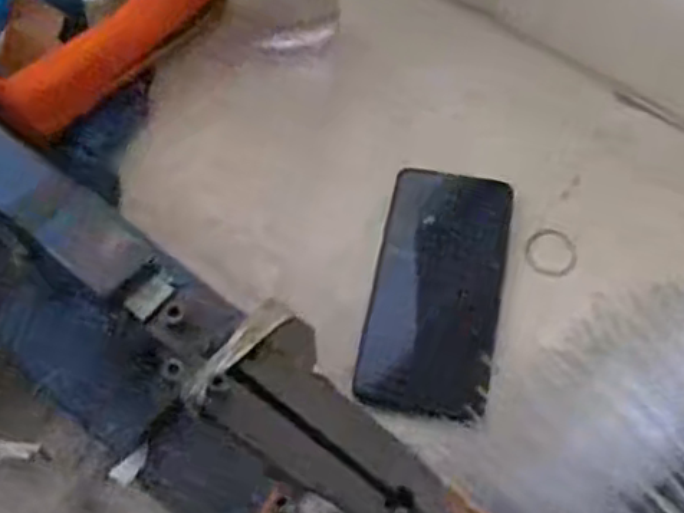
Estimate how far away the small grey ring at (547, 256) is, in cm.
53.7
